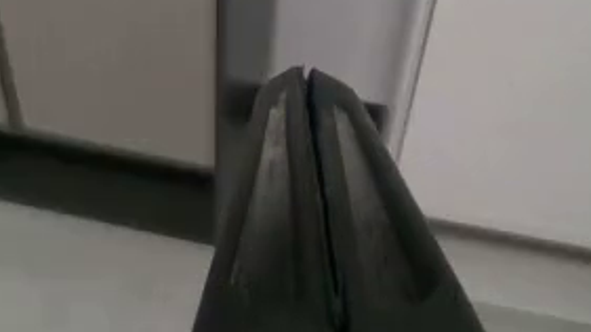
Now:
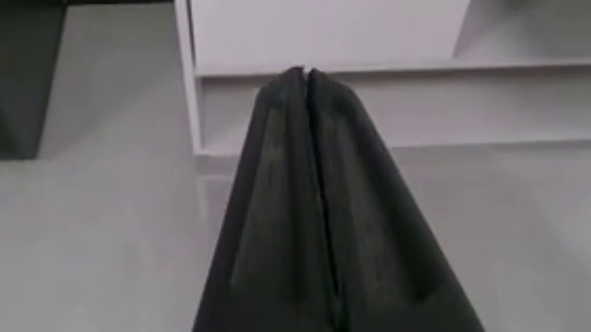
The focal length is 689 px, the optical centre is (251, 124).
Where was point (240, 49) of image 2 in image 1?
[433, 196]
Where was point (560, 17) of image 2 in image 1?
out of view
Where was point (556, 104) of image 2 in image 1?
out of view
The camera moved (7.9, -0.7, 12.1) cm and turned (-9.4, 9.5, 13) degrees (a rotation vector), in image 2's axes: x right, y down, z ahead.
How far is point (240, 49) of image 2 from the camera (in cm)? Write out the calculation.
Match in image 1: (433, 196)
Lens distortion: small
Without the rotation = (433, 196) rotated by (9.4, -9.5, -13) degrees = (314, 54)
Shift in x = 314 - 240 = 74 px
Pixels from centre = 314 - 251 = 63 px
Depth = (focal length × move right - pixels from centre × move ahead) / shift = (689 × 7.9 - 63 × 12.1) / 74 = (5443.1 - 762.3) / 74 = 4680.8 / 74 = 63.3 cm
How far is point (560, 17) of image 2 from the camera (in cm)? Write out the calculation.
Match in image 1: out of view, so can't triangulate
Depth ≈ 68.0 cm
